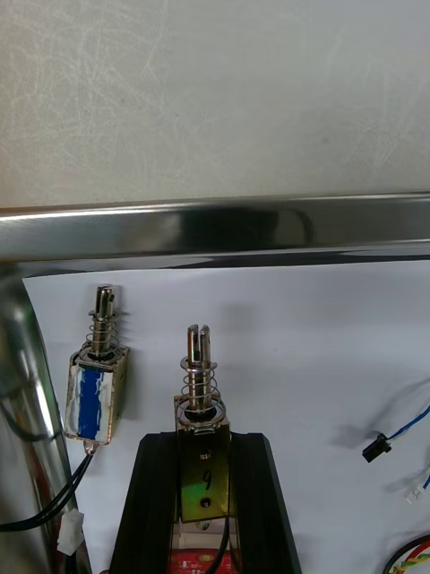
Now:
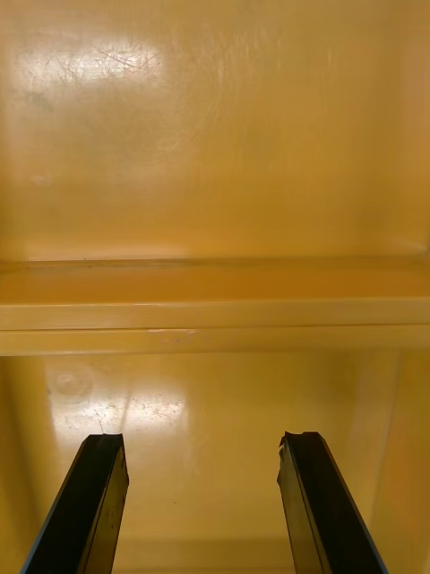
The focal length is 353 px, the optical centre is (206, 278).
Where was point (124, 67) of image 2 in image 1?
out of view
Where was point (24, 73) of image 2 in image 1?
out of view
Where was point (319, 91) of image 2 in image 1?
out of view
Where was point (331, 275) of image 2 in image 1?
out of view
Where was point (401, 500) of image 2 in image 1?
out of view
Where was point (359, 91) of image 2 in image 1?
out of view
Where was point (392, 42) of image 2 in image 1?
out of view
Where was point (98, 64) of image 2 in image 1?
out of view
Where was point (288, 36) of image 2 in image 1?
out of view
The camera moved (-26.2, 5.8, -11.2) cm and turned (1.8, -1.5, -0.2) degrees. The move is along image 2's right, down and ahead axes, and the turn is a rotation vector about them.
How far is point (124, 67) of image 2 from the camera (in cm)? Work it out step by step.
Same point in image 1: out of view, so can't triangulate
Depth ≈ 20.4 cm
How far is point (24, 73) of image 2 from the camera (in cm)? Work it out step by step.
Same point in image 1: out of view, so can't triangulate
Depth ≈ 20.5 cm
